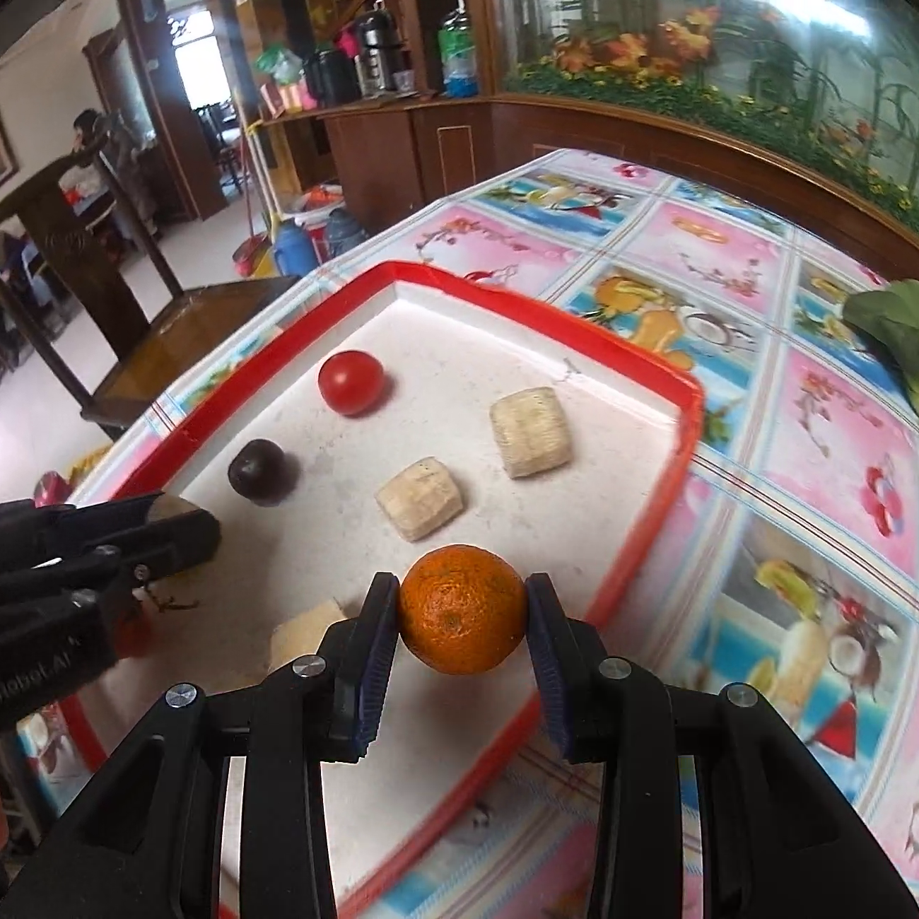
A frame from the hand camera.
Does a 60 millimeters opening suffice to grasp the red tomato at 351,382 across its width?
Yes.
How far from the red-rimmed white tray at 630,453 is the dark plum at 257,471?
Around 163 millimeters.
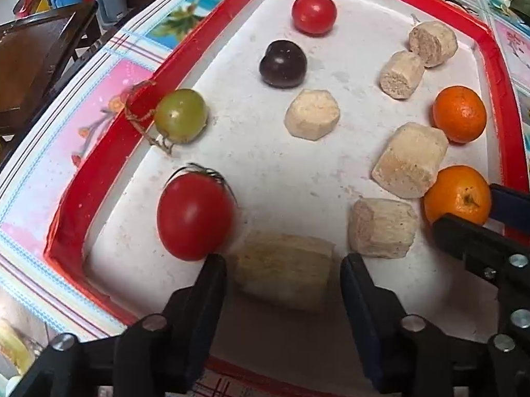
How far from the red tomato at 195,214 is the red-rimmed white tray at 502,82?
Around 225 millimeters.
